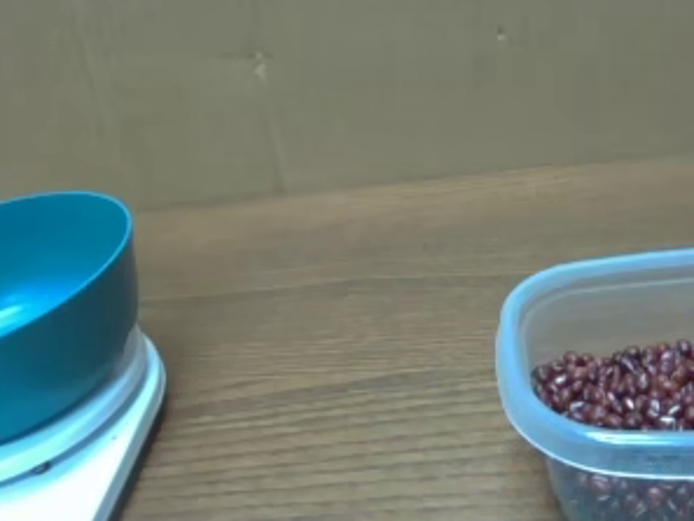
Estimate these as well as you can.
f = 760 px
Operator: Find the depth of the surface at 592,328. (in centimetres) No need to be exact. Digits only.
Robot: 34
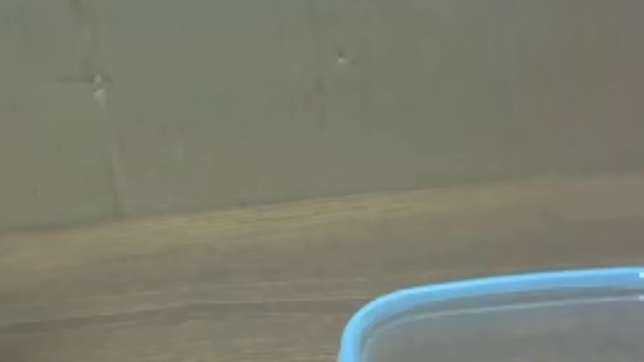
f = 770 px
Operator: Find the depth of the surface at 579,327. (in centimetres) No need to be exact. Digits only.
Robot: 35
